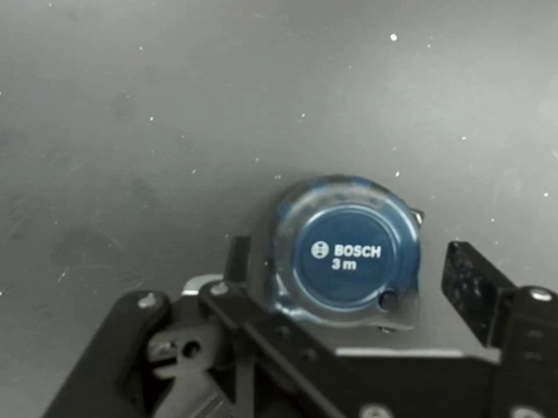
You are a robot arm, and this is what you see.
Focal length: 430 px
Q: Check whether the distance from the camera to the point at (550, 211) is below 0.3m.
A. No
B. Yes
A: B
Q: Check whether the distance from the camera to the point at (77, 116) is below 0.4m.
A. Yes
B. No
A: A
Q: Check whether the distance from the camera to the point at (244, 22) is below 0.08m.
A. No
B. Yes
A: A
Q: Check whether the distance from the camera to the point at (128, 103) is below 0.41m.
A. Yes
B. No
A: A
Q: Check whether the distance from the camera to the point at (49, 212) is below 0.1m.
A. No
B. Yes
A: A
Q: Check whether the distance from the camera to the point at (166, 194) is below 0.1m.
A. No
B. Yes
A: A
